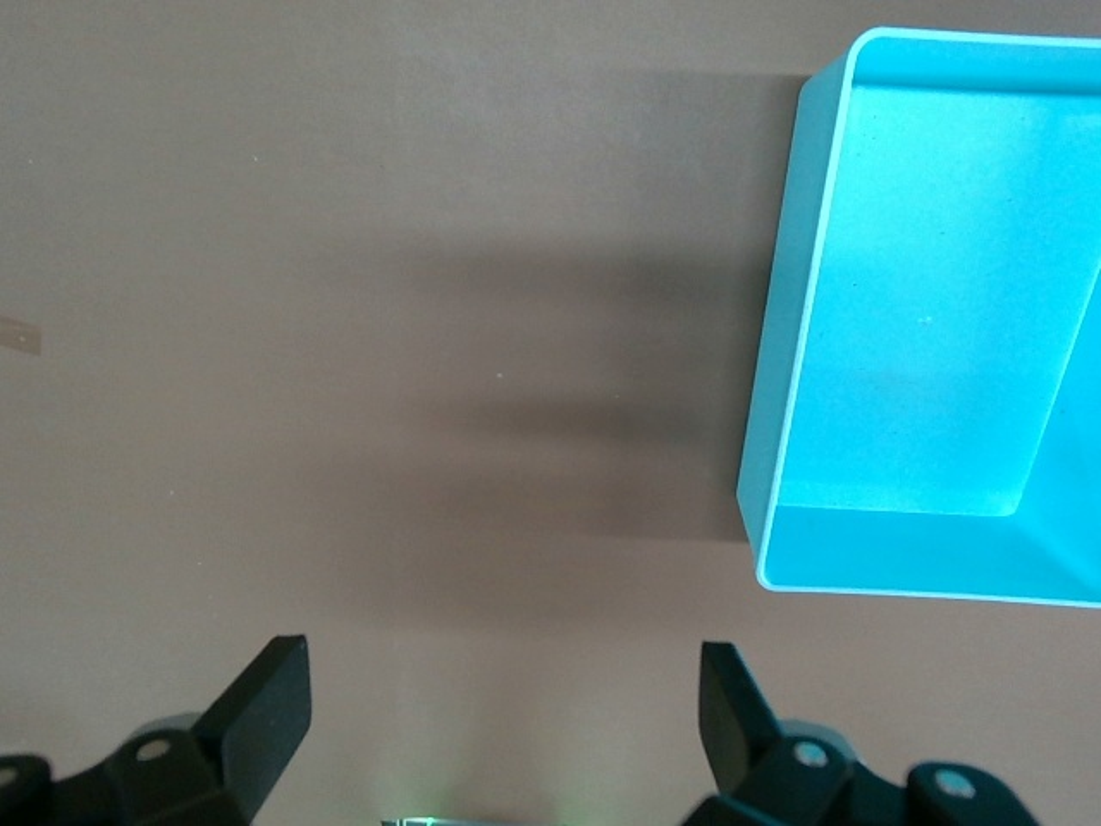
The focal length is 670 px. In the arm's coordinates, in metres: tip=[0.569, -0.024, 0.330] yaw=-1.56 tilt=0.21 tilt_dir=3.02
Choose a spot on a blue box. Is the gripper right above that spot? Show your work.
Blue box: pixel (922, 455)
Where the gripper would land: (547, 350)
Offset right in the picture ≈ 0.284 m
Offset up in the picture ≈ -0.085 m
Picture right, in the arm's axes = (cos(yaw), sin(yaw)) = (cos(-1.56), sin(-1.56)) = (0.011, -1.000)
Picture up, in the arm's axes = (-sin(yaw), cos(yaw)) = (1.000, 0.011)
Move = offset right * picture right + offset up * picture up = 0.284 * (0.011, -1.000) + (-0.085) * (1.000, 0.011) = (-0.082, -0.285) m
New position = tip + move = (0.569, -0.024) + (-0.082, -0.285) = (0.487, -0.309) m
Distance to move = sqrt((-0.082)^2 + (-0.285)^2) = 0.297 m
Lined up (within 0.02 m)? 0.297 >= 0.02, so no
